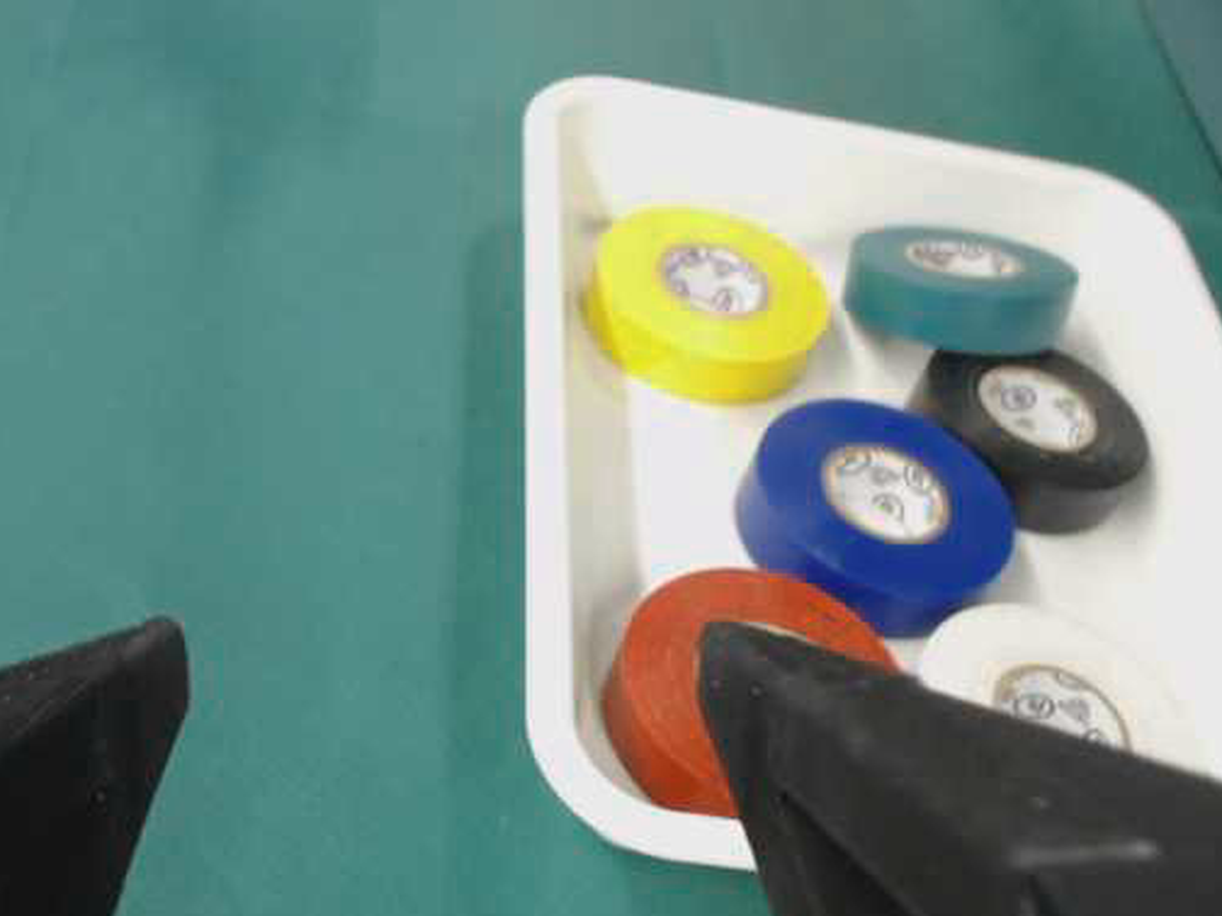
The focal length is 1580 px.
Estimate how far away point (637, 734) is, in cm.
37.4
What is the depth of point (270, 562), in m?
0.410
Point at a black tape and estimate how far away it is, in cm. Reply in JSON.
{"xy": [1065, 487], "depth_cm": 45.5}
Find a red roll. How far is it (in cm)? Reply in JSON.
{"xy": [654, 717], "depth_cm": 37.1}
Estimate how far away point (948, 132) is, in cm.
61.6
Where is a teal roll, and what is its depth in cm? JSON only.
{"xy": [951, 290], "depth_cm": 47.0}
